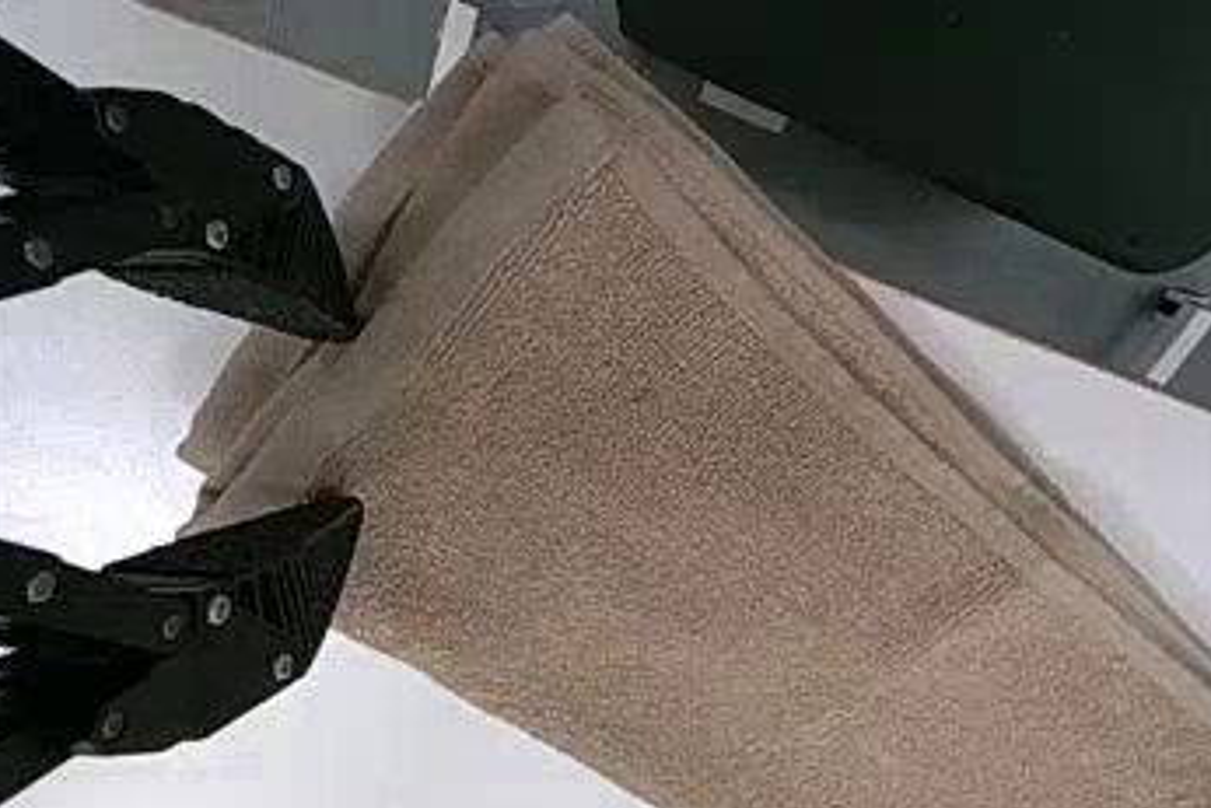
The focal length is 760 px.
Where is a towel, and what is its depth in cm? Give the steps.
Location: (729, 557)
Edge pixels: (598, 768), (948, 386)
Size in pixels = √((948 − 598)² + (768 − 386)²) = 518 px
Real size ≈ 17.8 cm
Depth = focal length × real size ÷ size in pixels = 760 × 17.8 ÷ 518 = 26.1 cm
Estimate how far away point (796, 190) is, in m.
0.982
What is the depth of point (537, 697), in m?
0.258
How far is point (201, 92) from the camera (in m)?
0.194
